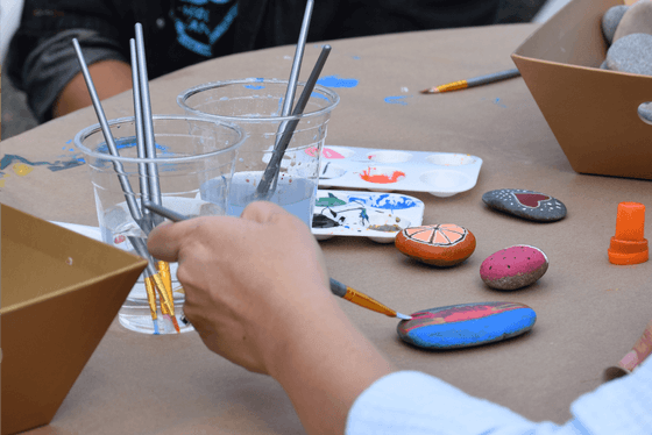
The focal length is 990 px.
Operator: Please give distance of point 510,79 from the white paint palette tray at 398,170. I need it in meters.
Robot: 0.333
Operator: nearer the camera? the white paint palette tray at 398,170 or the painted rock at 466,325
Robot: painted rock
Operator: Camera distance of the clear glass cup at 177,190? I need it in meters.
Robot: 0.542
Operator: Distance from camera: which is greater, the paintbrush at 146,180 or point 32,152?
Robot: point 32,152
